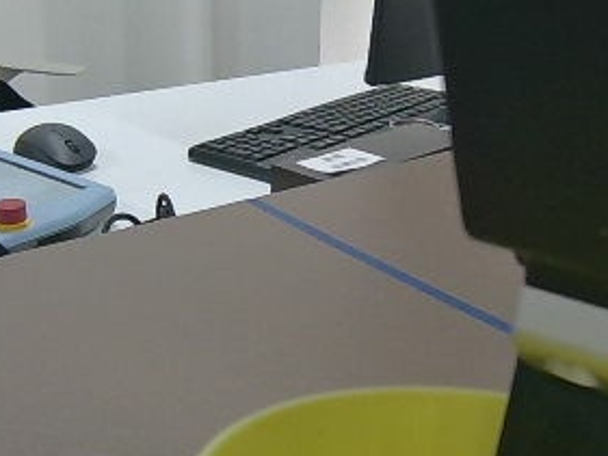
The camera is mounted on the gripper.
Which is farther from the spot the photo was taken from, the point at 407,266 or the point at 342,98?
The point at 342,98 is the more distant one.
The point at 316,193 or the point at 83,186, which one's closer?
The point at 316,193 is closest.
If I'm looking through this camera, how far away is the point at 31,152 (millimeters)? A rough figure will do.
The camera is 1131 millimeters from the point at 31,152.
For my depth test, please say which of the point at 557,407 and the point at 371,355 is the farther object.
It would be the point at 371,355.
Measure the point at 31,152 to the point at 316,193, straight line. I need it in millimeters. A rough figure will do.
It's about 471 millimeters.
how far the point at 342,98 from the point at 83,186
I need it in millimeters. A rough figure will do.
502 millimeters
